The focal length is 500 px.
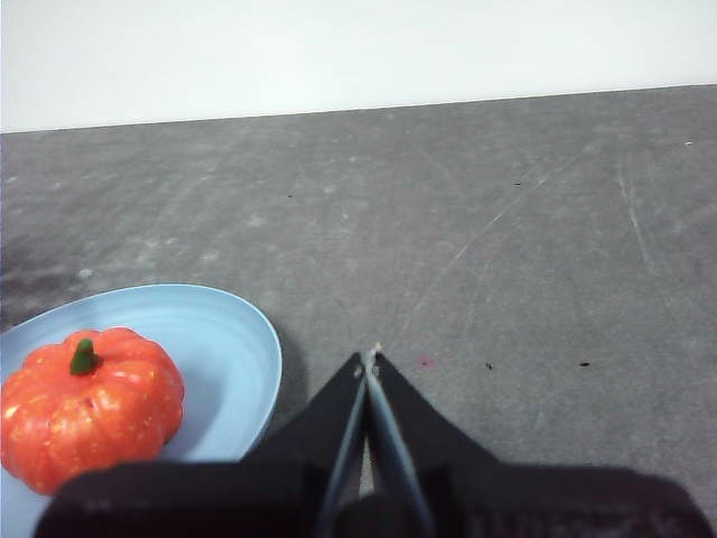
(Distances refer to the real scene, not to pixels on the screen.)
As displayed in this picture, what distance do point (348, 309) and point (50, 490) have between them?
191mm

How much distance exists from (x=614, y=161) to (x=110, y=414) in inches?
19.27

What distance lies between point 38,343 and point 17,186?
372 millimetres

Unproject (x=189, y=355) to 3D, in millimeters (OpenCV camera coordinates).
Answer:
(-112, 56, 319)

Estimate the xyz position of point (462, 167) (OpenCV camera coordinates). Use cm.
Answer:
(9.9, -10.5, 53.1)

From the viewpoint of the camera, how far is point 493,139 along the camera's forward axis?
0.590 metres

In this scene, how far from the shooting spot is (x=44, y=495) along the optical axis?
9.37 inches

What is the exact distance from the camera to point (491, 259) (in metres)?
0.383

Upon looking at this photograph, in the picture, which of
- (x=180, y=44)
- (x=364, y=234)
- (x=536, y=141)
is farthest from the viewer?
(x=180, y=44)

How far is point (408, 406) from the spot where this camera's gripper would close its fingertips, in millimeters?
38

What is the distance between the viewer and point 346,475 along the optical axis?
9.3 centimetres

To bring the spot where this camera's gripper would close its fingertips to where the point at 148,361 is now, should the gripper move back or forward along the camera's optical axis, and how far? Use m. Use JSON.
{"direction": "forward", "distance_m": 0.108}

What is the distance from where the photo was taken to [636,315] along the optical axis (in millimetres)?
315

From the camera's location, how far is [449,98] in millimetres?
733

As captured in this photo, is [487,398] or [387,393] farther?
[487,398]

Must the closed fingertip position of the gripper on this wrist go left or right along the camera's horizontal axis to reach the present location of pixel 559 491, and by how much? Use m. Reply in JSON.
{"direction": "right", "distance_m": 0.021}

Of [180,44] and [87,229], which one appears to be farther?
[180,44]

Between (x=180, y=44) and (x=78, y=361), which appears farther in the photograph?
(x=180, y=44)

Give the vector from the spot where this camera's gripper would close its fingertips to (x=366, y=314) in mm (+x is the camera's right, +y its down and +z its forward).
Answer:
(0, 6, 208)

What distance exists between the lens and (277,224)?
0.460 m

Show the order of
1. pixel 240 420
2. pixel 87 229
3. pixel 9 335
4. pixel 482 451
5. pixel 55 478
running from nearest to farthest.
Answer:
pixel 482 451 < pixel 55 478 < pixel 240 420 < pixel 9 335 < pixel 87 229

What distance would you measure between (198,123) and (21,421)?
61.7 centimetres

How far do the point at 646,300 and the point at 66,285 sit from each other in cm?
42.7

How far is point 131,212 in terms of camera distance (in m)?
0.511

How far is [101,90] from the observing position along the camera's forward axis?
0.762 metres

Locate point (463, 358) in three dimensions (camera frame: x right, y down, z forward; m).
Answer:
(0.057, 0.054, 0.299)
